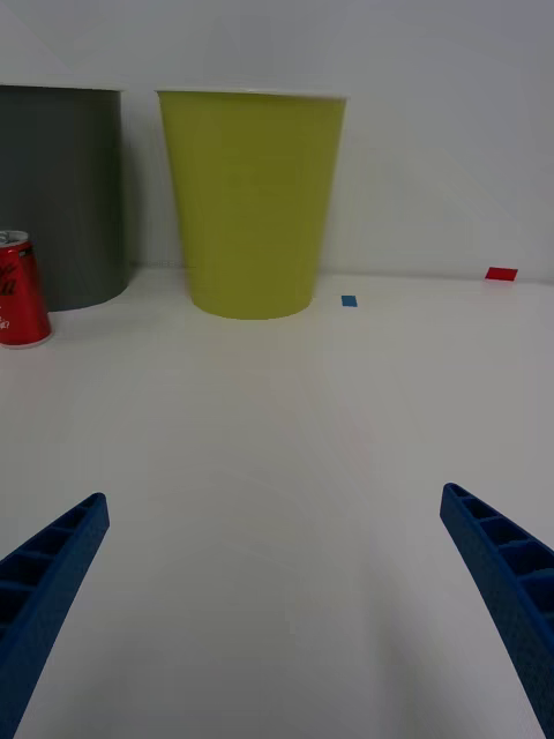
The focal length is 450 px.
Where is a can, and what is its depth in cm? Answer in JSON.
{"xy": [21, 290], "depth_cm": 42.8}
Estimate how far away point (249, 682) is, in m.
0.202
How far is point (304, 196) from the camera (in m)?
0.473
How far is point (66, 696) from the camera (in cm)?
19.5
